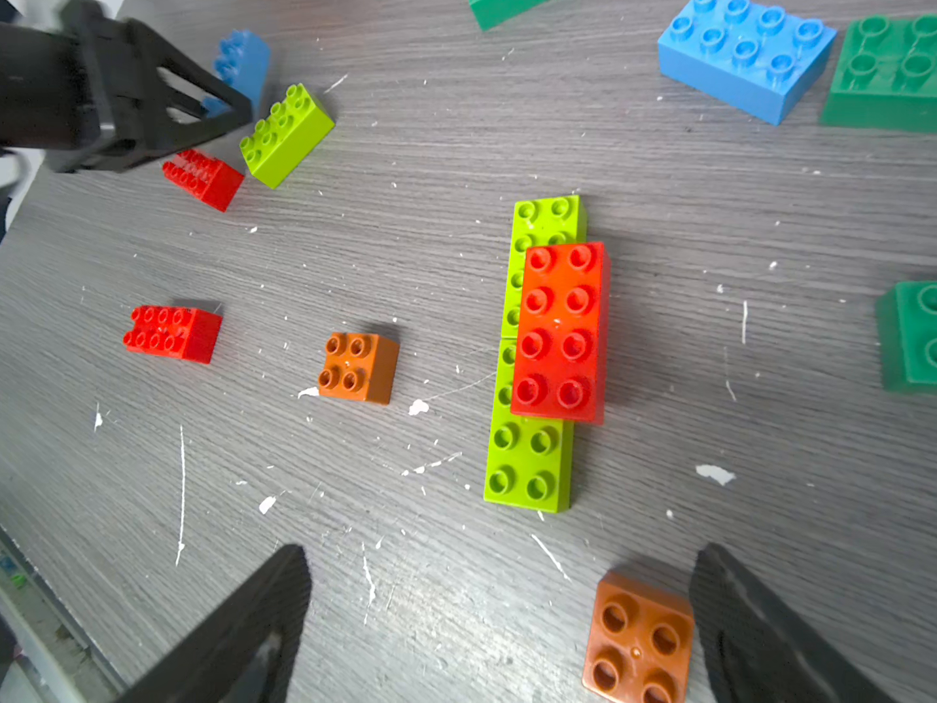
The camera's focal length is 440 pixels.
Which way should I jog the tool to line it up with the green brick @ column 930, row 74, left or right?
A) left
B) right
B)
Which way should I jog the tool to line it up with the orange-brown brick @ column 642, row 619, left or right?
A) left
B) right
B)
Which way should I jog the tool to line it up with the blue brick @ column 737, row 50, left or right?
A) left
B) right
B)
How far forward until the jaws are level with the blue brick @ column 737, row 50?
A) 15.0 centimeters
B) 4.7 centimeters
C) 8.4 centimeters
A)
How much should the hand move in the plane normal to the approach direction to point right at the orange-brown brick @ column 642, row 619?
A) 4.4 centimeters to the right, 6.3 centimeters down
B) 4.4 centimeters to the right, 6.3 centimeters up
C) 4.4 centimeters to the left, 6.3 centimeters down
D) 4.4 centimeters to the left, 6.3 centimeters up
A)
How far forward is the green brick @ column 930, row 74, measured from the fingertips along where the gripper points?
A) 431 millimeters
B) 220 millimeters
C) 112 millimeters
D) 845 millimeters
C)
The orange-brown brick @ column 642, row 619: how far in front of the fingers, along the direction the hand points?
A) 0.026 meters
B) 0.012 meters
A)
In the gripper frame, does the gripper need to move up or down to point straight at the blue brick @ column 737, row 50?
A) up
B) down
A)
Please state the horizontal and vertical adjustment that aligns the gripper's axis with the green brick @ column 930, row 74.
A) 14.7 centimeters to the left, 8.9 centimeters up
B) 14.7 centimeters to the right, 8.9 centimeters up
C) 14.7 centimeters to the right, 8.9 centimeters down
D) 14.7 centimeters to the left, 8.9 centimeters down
B)
